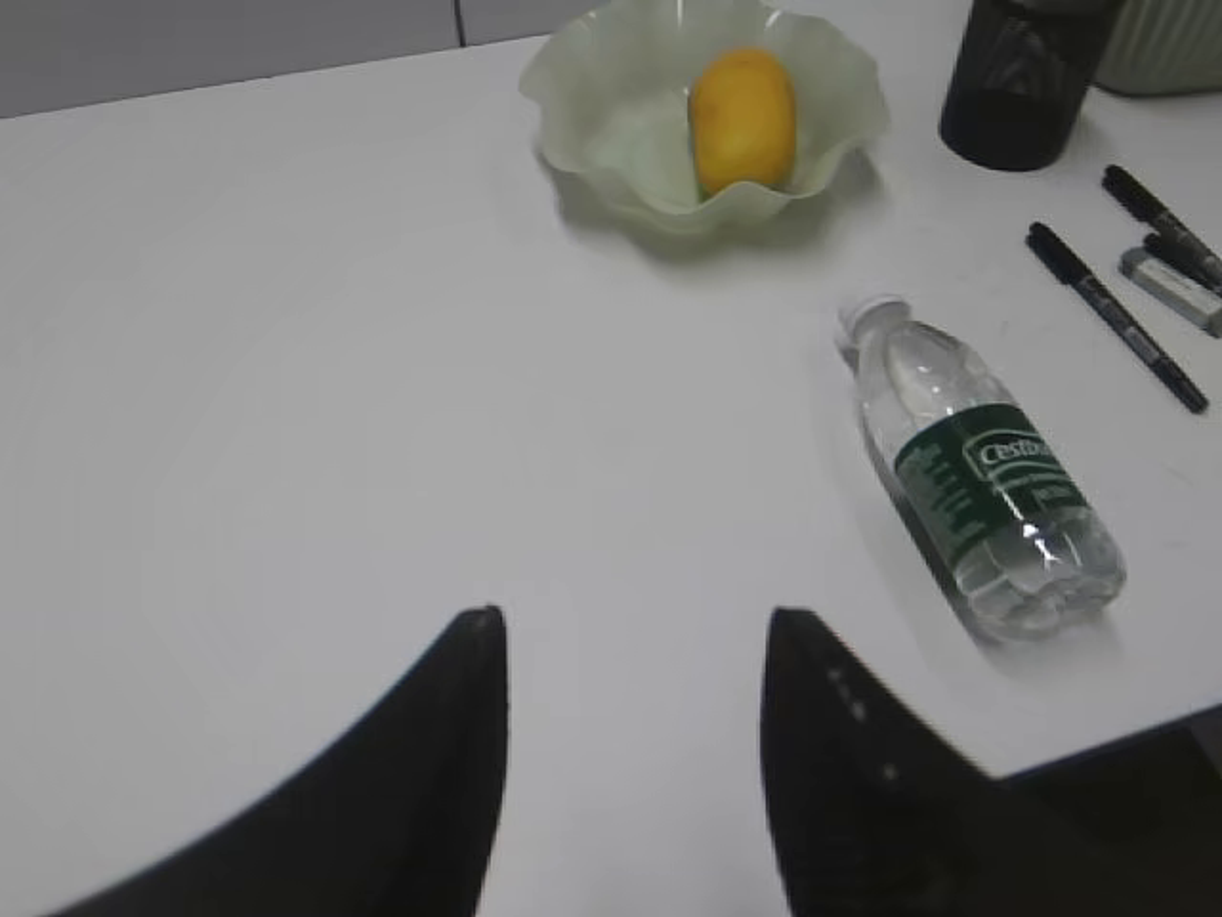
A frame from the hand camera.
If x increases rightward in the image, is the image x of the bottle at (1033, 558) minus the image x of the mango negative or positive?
Positive
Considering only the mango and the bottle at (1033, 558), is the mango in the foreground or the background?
The background
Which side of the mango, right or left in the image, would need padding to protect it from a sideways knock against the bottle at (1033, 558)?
Right
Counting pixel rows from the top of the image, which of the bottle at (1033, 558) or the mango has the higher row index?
The bottle
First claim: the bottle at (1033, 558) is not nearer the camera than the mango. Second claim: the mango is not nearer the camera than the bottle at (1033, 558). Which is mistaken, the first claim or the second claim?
The first claim
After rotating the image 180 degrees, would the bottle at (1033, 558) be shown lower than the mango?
No
